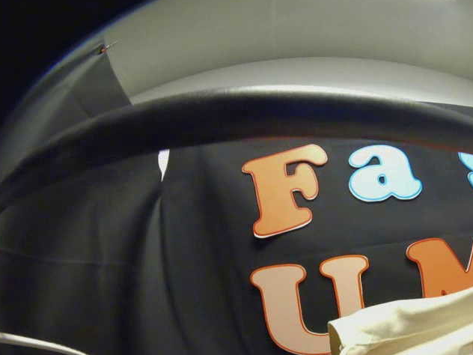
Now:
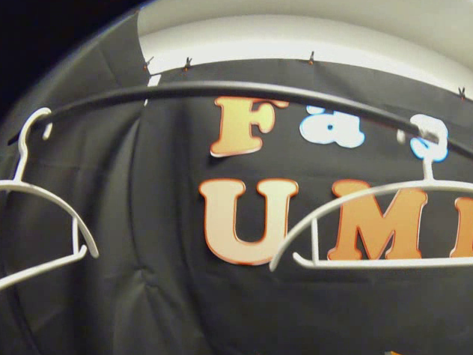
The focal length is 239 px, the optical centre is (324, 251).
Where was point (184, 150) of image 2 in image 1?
[222, 233]
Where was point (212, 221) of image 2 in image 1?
[274, 314]
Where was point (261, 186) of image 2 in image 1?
[324, 268]
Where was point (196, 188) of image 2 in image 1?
[246, 278]
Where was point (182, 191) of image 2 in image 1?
[230, 280]
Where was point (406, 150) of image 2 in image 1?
[467, 188]
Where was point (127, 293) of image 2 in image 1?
out of view
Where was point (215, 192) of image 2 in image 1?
[271, 280]
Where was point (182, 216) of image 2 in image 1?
[235, 308]
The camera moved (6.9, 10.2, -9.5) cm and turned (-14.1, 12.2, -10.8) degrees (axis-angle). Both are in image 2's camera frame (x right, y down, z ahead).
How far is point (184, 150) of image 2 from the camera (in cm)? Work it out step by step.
In image 1: (222, 233)
Lens distortion: too large to triangulate
Depth by eye ≈ 63.9 cm
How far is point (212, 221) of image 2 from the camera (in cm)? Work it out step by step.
In image 1: (274, 314)
Lens distortion: too large to triangulate
Depth by eye ≈ 65.9 cm
